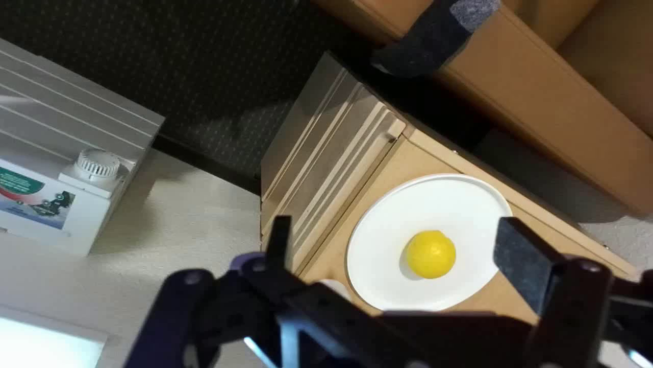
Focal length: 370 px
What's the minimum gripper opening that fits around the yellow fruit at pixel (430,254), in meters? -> 0.076 meters
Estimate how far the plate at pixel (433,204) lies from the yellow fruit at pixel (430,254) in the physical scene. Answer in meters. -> 0.075 meters
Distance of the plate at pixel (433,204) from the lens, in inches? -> 21.8 inches
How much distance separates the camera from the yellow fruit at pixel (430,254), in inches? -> 22.1 inches
